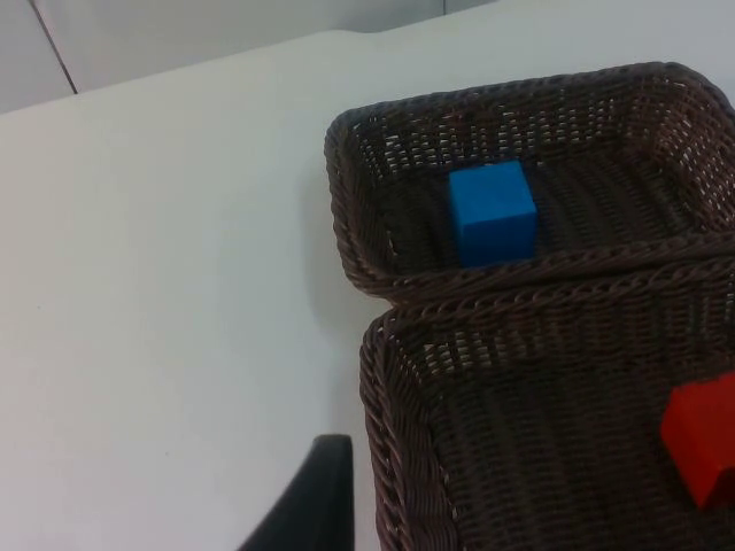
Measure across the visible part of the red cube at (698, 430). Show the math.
Real size ≈ 6.5 cm
Edge pixels: (698, 382), (698, 506)
Size in pixels = 506 - 382 = 124 px
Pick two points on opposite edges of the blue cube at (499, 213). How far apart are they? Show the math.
Real size ≈ 5.2 cm
Edge pixels: (454, 221), (534, 207)
Size in pixels = √((534 - 454)² + (221 - 207)²) = 81 px
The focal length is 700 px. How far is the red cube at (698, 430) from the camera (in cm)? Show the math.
Distance from the camera = focal length × real size / size in pixels = 700 × 6.5 / 124 = 36.7 cm
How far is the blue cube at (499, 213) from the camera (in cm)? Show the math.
Distance from the camera = focal length × real size / size in pixels = 700 × 5.2 / 81 = 44.9 cm
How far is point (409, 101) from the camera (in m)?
0.540
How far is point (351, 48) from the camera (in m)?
0.720
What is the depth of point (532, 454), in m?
0.409
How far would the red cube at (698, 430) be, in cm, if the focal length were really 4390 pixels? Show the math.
Distance from the camera = focal length × real size / size in pixels = 4390 × 6.5 / 124 = 230.1 cm
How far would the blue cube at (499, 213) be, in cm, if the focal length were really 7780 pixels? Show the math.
Distance from the camera = focal length × real size / size in pixels = 7780 × 5.2 / 81 = 499.5 cm
